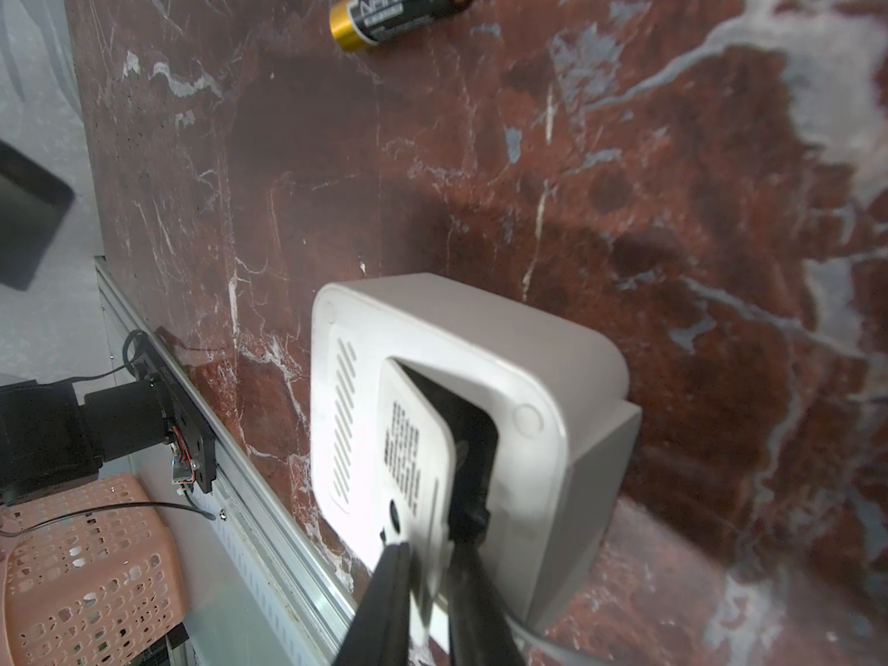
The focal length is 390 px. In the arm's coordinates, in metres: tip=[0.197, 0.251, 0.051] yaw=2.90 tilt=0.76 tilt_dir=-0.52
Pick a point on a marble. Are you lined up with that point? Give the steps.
Marble: pixel (705, 167)
Where the gripper would land, going straight down: (429, 560)
Error right in the picture ≈ 0.036 m
Error up in the picture ≈ 0.084 m
Picture right, in the arm's axes = (cos(yaw), sin(yaw)) = (cos(2.90), sin(2.90)) = (-0.971, 0.239)
Picture up, in the arm's axes = (-sin(yaw), cos(yaw)) = (-0.239, -0.971)
Move = error right × picture right + error up × picture up = 0.036 × (-0.971, 0.239) + 0.084 × (-0.239, -0.971) = (-0.055, -0.073) m
New position = tip + move = (0.197, 0.251) + (-0.055, -0.073) = (0.142, 0.178) m
Length of the move = √((-0.055)² + (-0.073)²) = 0.091 m
Lined up (within 0.02 m)? 0.091 ≥ 0.02, so no
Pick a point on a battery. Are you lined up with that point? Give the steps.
Battery: pixel (387, 9)
Where the gripper would land, going straight down: (429, 560)
Error right in the picture ≈ -0.046 m
Error up in the picture ≈ 0.129 m
Picture right, in the arm's axes = (cos(yaw), sin(yaw)) = (cos(2.90), sin(2.90)) = (-0.971, 0.239)
Picture up, in the arm's axes = (-sin(yaw), cos(yaw)) = (-0.239, -0.971)
Move = error right × picture right + error up × picture up = -0.046 × (-0.971, 0.239) + 0.129 × (-0.239, -0.971) = (0.014, -0.136) m
New position = tip + move = (0.197, 0.251) + (0.014, -0.136) = (0.211, 0.115) m
Length of the move = √(0.014² + (-0.136)²) = 0.137 m
Lined up (within 0.02 m)? 0.137 ≥ 0.02, so no
